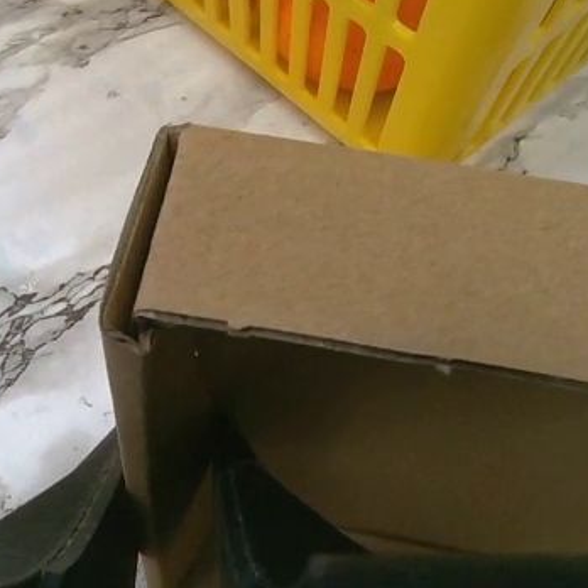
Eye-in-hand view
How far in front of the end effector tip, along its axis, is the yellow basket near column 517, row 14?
7.3 cm
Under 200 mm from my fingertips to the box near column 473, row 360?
Yes
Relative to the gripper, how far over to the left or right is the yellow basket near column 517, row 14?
Right: 7.7 cm
